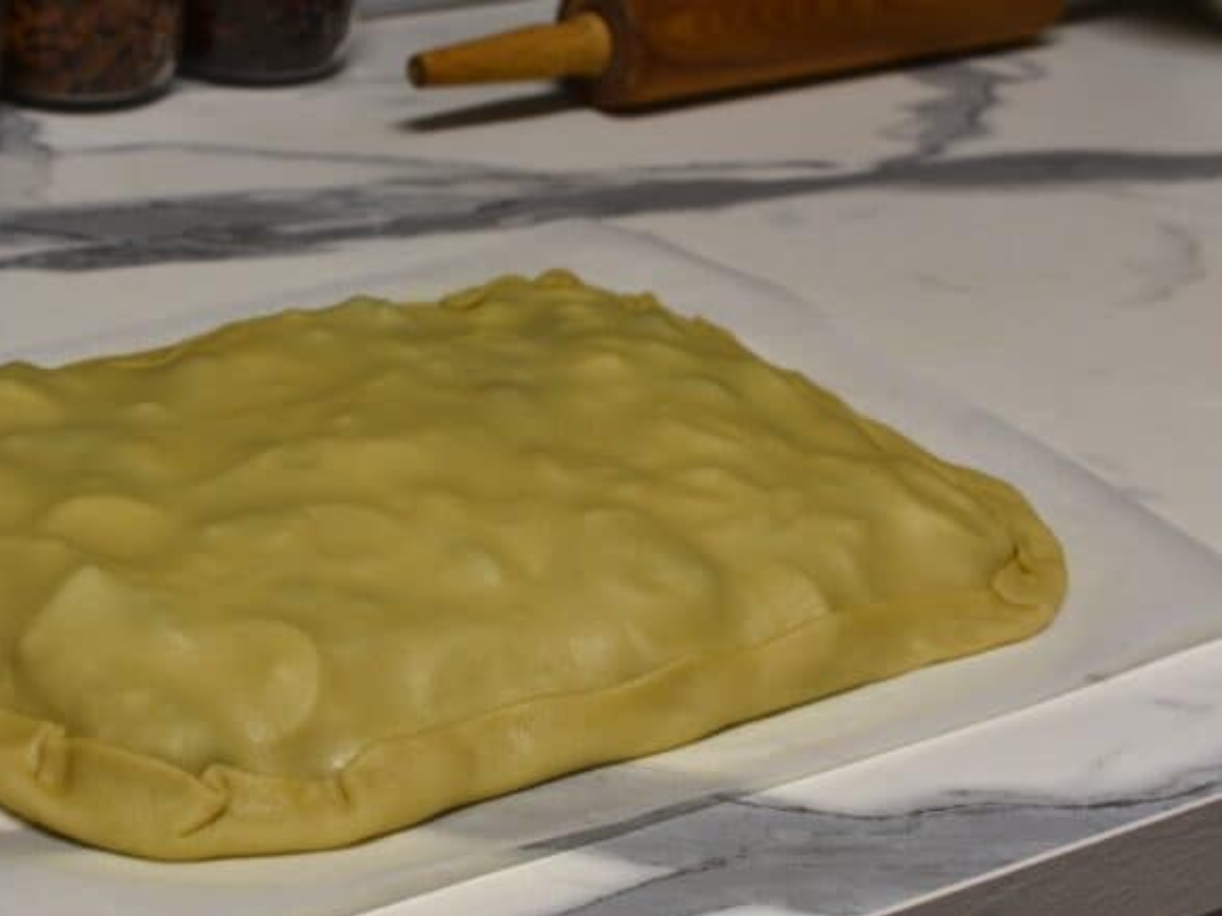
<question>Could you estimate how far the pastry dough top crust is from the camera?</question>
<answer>It's roughly 1.13 m from the lens.</answer>
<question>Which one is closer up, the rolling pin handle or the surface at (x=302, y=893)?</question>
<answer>The surface at (x=302, y=893) is nearer the lens.</answer>
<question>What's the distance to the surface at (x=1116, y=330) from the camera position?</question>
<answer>Roughly 1.44 m from the viewpoint.</answer>
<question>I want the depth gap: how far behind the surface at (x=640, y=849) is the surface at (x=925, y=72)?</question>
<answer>Just about 0.65 m.</answer>
